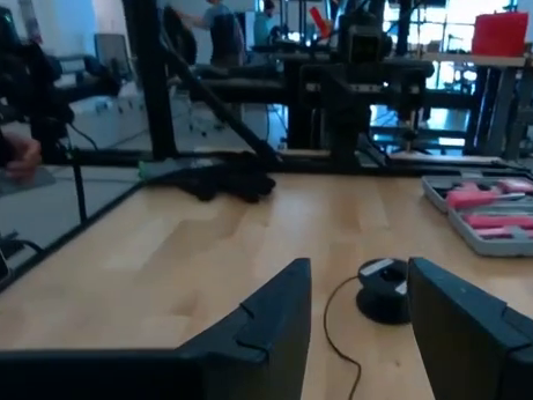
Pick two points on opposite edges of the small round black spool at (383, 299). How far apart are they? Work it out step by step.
Real span ≈ 6.3 cm
Opposite edges: (383, 259), (383, 323)
Apparent span = 323 - 259 = 64 px
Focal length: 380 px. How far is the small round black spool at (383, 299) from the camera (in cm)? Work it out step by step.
Depth = focal length * real span / apparent span = 380 * 6.3 / 64 = 37.4 cm
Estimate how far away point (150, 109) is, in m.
0.69
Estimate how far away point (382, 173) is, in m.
0.74
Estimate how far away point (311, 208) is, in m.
0.58
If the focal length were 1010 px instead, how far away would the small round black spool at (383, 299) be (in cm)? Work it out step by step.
Depth = focal length * real span / apparent span = 1010 * 6.3 / 64 = 99.4 cm
